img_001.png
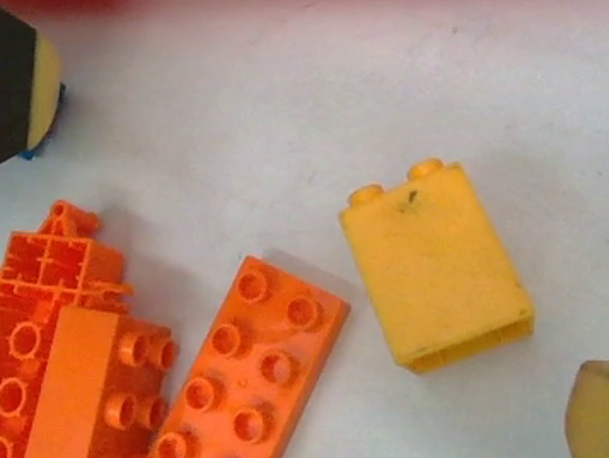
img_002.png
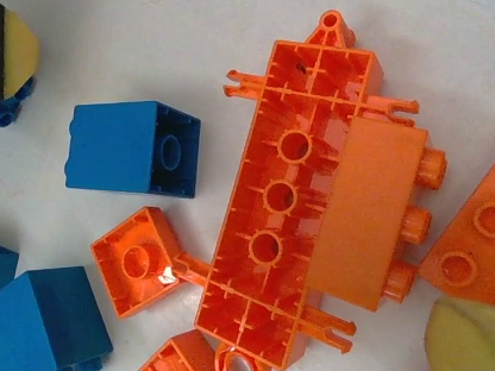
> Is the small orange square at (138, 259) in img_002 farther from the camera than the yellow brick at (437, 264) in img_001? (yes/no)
yes
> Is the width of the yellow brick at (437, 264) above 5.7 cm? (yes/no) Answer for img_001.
no
